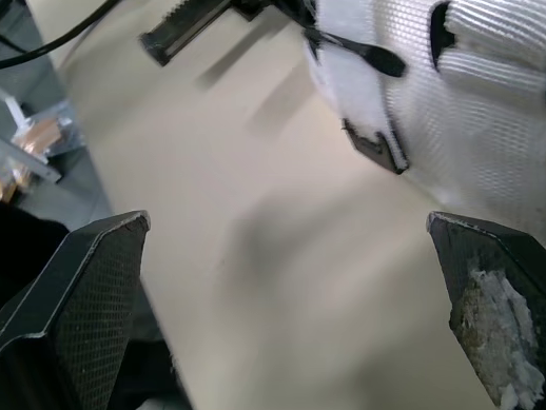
- lens-to-spot at pixel x=315, y=226 distance: 5.6 inches
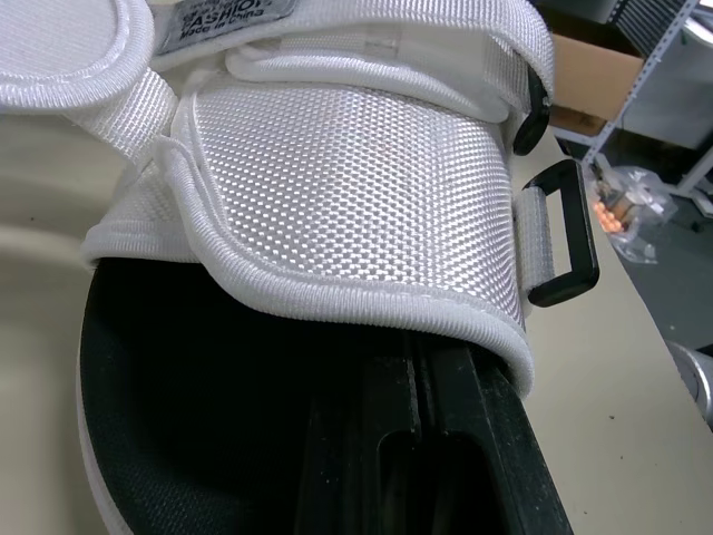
- lens-to-spot at pixel x=426, y=29 distance: 3.3 inches
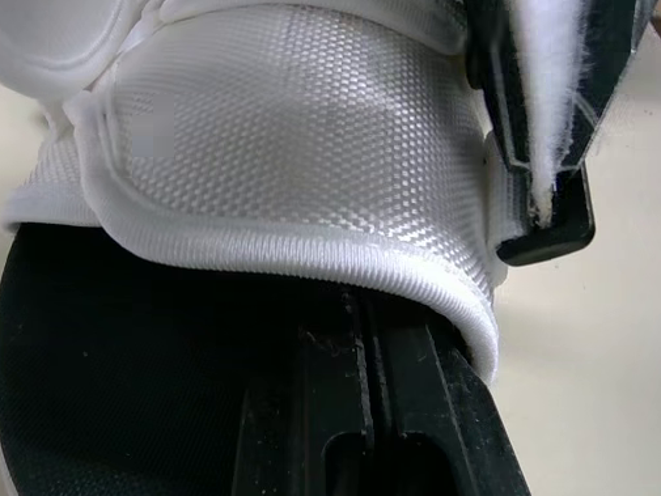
- lens-to-spot at pixel x=428, y=233 distance: 2.6 inches
